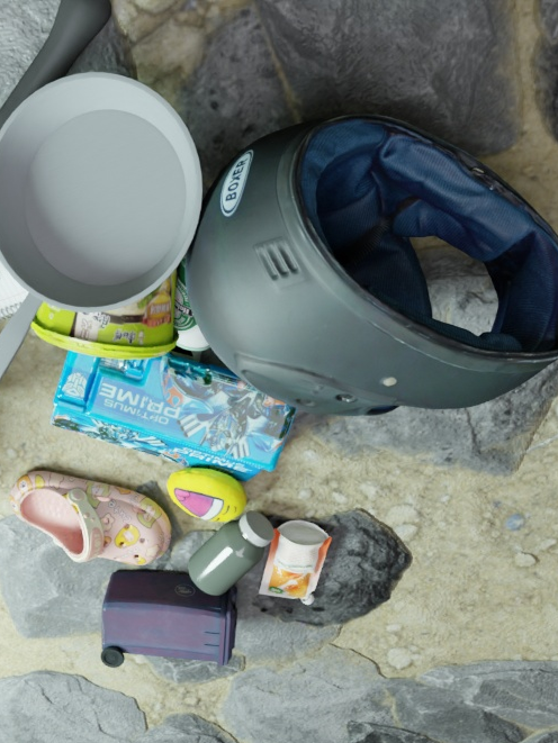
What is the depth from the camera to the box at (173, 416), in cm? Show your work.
Edges: (61, 372), (285, 442)
True span across the line of sight ≈ 25.0 cm
Apparent span = √((285 - 61)² + (442 - 372)²) = 235 px
Focal length ≈ 1030 px
Distance from the camera = focal length · true span / apparent span = 1030 · 25.0 / 235 = 109.6 cm
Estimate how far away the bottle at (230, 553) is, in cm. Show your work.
Edges: (195, 586), (267, 518)
True span across the line of sight ≈ 11.7 cm
Apparent span = √((267 - 195)² + (586 - 518)²) = 99 px
Distance from the camera = focal length · true span / apparent span = 1030 · 11.7 / 99 = 121.7 cm
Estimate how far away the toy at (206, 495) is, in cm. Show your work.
Edges: (166, 484), (246, 504)
True span across the line of sight ≈ 9.4 cm
Apparent span = √((246 - 166)² + (504 - 484)²) = 82 px
Distance from the camera = focal length · true span / apparent span = 1030 · 9.4 / 82 = 118.1 cm
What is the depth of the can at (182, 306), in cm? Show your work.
Edges: (178, 266), (204, 351)
True span across the line of sight ≈ 8.8 cm
Apparent span = √((204 - 178)² + (351 - 266)²) = 89 px
Distance from the camera = focal length · true span / apparent span = 1030 · 8.8 / 89 = 101.8 cm
